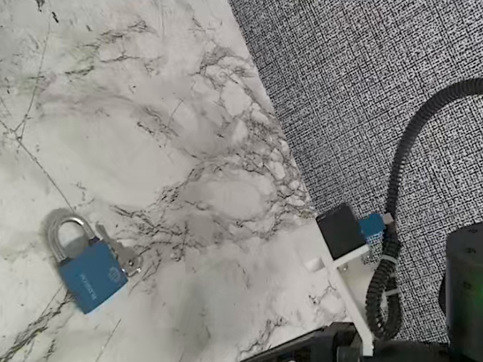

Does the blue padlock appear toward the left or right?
left
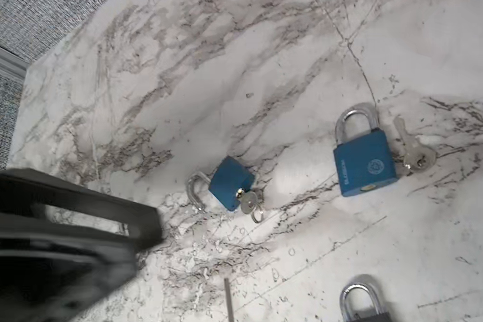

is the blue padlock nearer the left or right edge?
right
